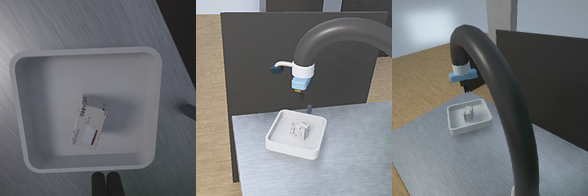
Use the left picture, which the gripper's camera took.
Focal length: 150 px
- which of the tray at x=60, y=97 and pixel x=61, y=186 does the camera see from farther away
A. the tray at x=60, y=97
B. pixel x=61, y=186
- B.
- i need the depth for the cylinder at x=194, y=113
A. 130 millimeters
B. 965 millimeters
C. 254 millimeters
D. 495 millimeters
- C.
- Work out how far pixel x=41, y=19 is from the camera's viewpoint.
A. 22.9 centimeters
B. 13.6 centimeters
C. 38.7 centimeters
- A.
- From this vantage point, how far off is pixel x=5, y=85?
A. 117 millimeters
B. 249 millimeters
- B.
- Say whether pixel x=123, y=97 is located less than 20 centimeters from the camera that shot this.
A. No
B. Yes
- A.
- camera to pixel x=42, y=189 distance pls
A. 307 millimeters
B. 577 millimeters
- A.
